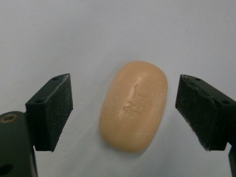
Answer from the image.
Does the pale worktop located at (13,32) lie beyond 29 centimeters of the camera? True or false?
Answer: False.
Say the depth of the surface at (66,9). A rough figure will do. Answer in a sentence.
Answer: In camera coordinates, the surface at (66,9) has a depth of 21 centimeters.
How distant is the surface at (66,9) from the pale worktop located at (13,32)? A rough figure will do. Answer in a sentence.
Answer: A string stretched from the pale worktop located at (13,32) to the surface at (66,9) would measure 7 centimeters.
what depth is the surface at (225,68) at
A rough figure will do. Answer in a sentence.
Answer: Looking through the camera, the surface at (225,68) is about 19 centimeters away.
